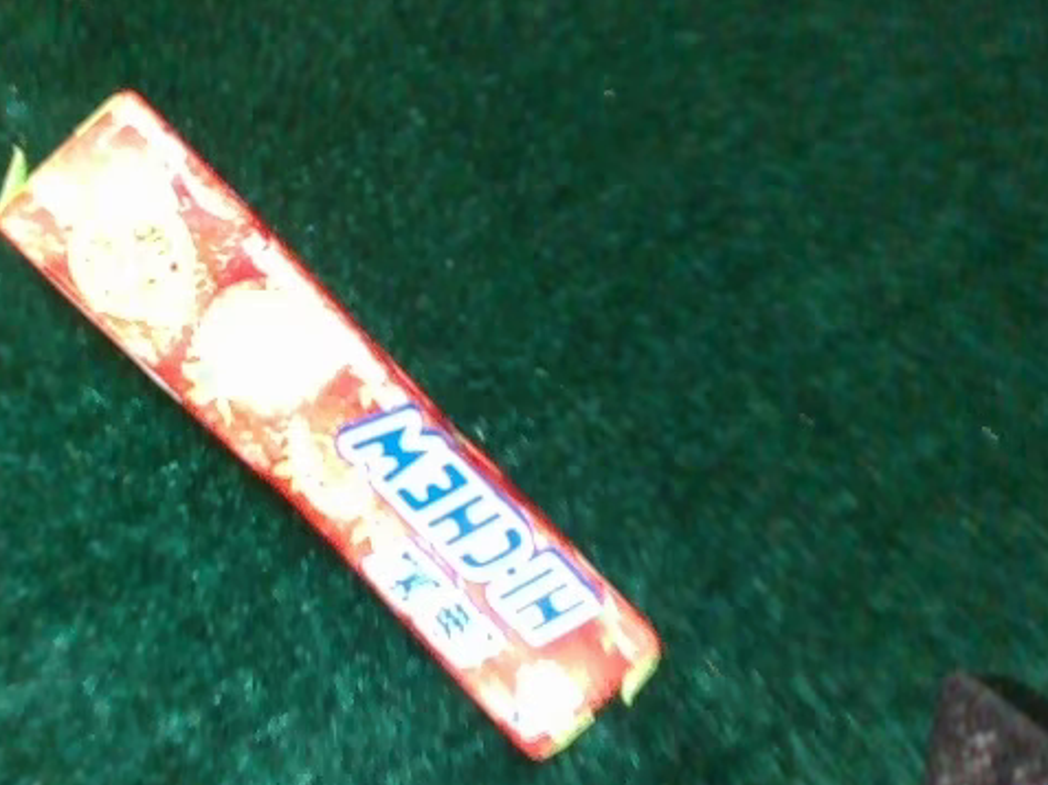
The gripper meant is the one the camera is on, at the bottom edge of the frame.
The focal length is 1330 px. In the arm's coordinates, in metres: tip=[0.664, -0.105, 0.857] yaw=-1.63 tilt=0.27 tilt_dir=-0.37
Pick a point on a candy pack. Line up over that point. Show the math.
Candy pack: pixel (330, 421)
Spot straight below the gripper: (343, 539)
Gap right in the image ≈ -0.002 m
Gap up in the image ≈ 0.019 m
Image right, in the arm's axes = (cos(yaw), sin(yaw)) = (cos(-1.63), sin(-1.63)) = (-0.059, -0.998)
Image up, in the arm's axes = (-sin(yaw), cos(yaw)) = (0.998, -0.059)
Move = gap right × image right + gap up × image up = -0.002 × (-0.059, -0.998) + 0.019 × (0.998, -0.059) = (0.019, 0.001) m
Target = tip + move = (0.664, -0.105) + (0.019, 0.001) = (0.683, -0.104) m
Distance to move = √(0.019² + 0.001²) = 0.019 m
Lined up already (within 0.02 m)? 0.019 < 0.02, so yes
